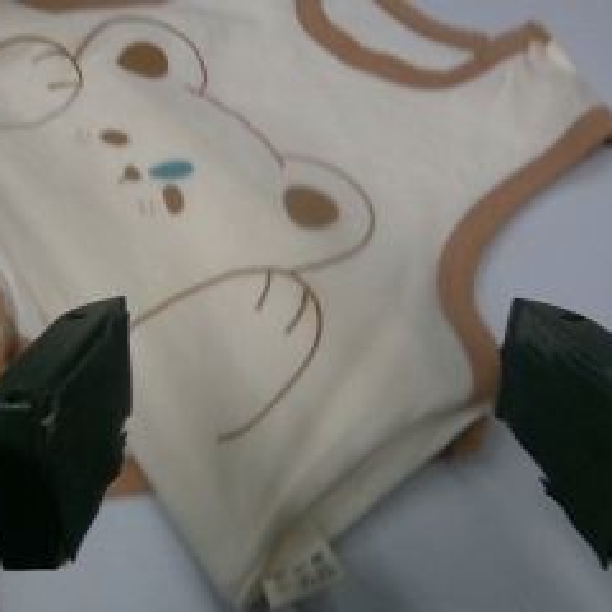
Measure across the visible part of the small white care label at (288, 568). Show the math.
Actual size ~ 1.9 cm
Edges: (264, 581), (330, 548)
Apparent size = sqrt((330 - 264)**2 + (581 - 548)**2) = 74 px
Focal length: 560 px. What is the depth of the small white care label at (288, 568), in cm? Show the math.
Depth = focal length * actual size / apparent size = 560 * 1.9 / 74 = 14.4 cm
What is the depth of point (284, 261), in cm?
19.2
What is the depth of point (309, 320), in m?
0.180
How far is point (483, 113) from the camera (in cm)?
22.2
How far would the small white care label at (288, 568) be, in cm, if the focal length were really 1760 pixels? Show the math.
Depth = focal length * actual size / apparent size = 1760 * 1.9 / 74 = 45.2 cm
